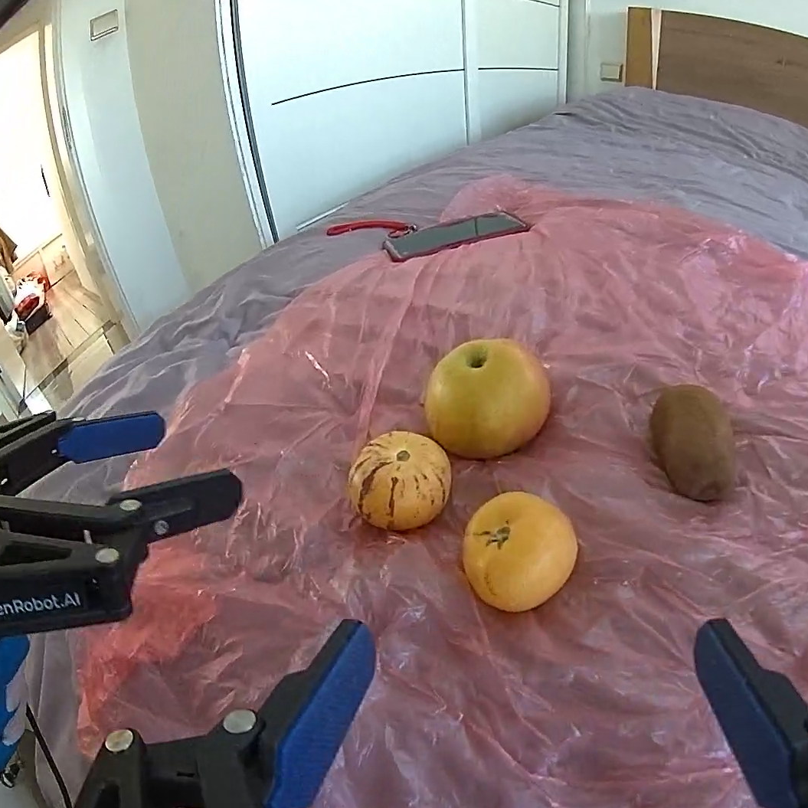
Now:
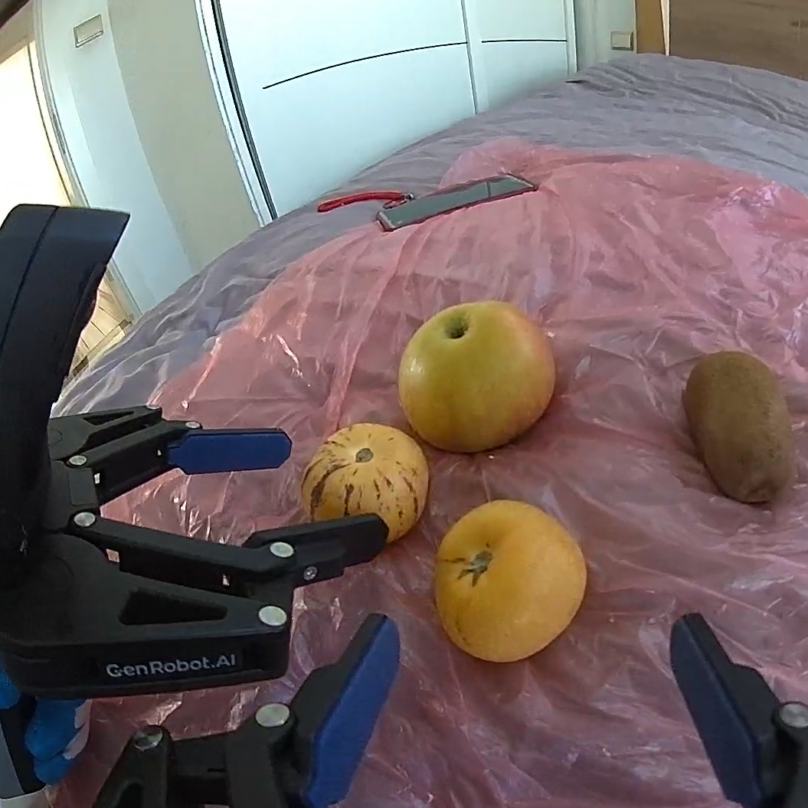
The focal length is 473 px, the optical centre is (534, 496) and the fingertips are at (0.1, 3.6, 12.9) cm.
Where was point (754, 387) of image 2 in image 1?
[705, 413]
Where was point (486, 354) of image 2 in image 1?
[500, 382]
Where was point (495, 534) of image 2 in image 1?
[511, 515]
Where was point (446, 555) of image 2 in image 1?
[475, 530]
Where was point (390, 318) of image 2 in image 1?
[407, 344]
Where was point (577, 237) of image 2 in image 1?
[568, 281]
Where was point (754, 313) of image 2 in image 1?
[712, 352]
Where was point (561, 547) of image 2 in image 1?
[559, 526]
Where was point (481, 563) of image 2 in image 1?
[502, 535]
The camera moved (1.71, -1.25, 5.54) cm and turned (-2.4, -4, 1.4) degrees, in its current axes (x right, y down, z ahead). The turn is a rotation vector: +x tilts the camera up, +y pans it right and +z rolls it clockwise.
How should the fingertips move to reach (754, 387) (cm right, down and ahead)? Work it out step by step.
In image 1: (705, 413)
Lens distortion: too large to triangulate
Depth by eye ≈ 17.3 cm
Right of the camera ≈ 8.9 cm
Down from the camera ≈ -4.4 cm
Offset = (right, down, depth) - fingertips = (8.9, -4.4, 17.3) - (0.1, 3.6, 12.9) = (8.8, -8.0, 4.4) cm
Is that point where the fingertips would close? no
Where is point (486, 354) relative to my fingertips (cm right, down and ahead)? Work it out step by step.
In image 1: (500, 382)
Lens distortion: small
Corrected for the turn = (500, 382) rotated by (2.4, 4, -1.4) degrees = (530, 362)
Parallax in x = 530 - 486 = 44 px
Pixels from centre = 530 - 534 = -4 px
Depth = (focal length × move right - pixels from centre × move ahead) / parallax = (473 × 1.71 - (-4) × 5.54) / 44 = (808.83 - (-22.16)) / 44 = 830.99 / 44 = 18.9 cm
Right of the camera ≈ -2.0 cm
Down from the camera ≈ -5.9 cm
Offset = (right, down, depth) - fingertips = (-2.0, -5.9, 18.9) - (0.1, 3.6, 12.9) = (-2.1, -9.5, 6.0) cm
Is that point where the fingertips would close? no
